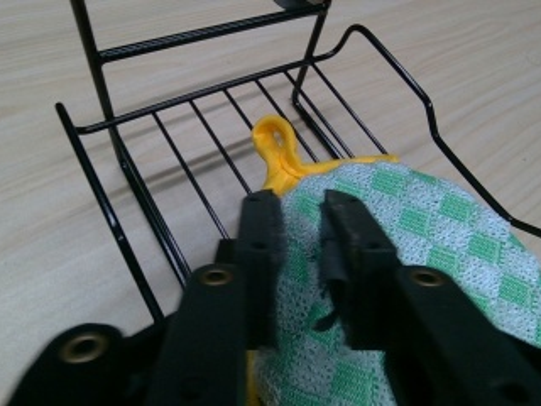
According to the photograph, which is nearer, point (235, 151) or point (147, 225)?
point (147, 225)

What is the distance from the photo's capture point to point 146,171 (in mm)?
182

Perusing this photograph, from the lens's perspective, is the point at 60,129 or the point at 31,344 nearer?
the point at 31,344

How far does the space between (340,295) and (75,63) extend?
0.670 feet

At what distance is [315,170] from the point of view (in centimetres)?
12.9

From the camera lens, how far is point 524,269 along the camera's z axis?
0.099 metres

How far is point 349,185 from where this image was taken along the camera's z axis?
113 millimetres

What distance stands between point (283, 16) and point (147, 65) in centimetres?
9.6

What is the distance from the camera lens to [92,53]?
0.405ft

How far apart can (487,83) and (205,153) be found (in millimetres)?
218

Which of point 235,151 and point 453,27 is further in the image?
point 453,27

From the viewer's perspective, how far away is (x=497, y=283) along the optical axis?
96mm

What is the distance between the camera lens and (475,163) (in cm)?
22.9

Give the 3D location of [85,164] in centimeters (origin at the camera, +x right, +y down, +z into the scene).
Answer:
(-5.8, -1.2, 11.4)

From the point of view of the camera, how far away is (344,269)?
0.266 feet

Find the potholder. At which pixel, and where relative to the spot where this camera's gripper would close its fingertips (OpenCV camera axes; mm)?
(435, 229), offset (37, 1, -11)

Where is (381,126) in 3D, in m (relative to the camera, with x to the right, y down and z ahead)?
(0.069, -0.048, 0.228)

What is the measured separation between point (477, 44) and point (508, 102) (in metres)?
0.060
